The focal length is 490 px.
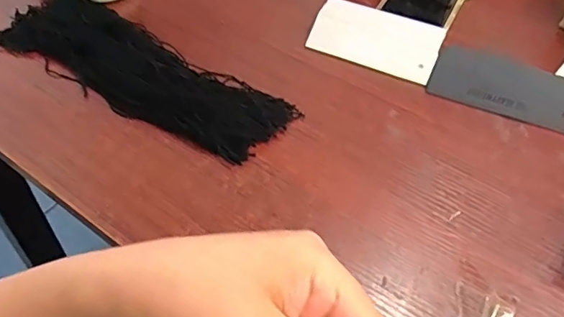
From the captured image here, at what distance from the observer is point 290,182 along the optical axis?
15.05 inches

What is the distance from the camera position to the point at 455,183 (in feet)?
1.27

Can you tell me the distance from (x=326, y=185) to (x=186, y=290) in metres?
0.23

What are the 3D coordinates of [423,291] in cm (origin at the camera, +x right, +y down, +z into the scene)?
(9.1, 8.6, 32.2)

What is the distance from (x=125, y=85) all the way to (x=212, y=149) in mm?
109

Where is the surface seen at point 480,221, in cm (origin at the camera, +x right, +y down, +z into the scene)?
(14.4, 4.6, 36.3)

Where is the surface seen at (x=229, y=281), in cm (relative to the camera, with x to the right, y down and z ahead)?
(-1.8, 4.3, 17.2)

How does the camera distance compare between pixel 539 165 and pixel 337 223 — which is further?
pixel 539 165

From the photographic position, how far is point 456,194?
37.9 cm

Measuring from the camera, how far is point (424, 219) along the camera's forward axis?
362mm

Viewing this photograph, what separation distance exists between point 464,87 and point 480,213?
0.14 m

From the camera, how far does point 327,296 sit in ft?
0.60

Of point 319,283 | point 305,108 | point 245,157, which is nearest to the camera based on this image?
point 319,283

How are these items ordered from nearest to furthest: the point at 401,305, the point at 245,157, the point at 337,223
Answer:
the point at 401,305 < the point at 337,223 < the point at 245,157

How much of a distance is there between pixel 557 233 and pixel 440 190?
0.08 m

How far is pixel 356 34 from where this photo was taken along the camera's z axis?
1.656ft

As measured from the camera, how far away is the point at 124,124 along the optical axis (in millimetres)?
421

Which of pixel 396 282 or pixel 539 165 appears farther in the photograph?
pixel 539 165

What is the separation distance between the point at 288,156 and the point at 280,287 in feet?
0.75

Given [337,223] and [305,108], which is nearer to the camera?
[337,223]

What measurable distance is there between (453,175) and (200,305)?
28.1 centimetres

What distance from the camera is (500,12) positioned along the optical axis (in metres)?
0.58

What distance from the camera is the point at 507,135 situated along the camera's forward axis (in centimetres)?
42.5
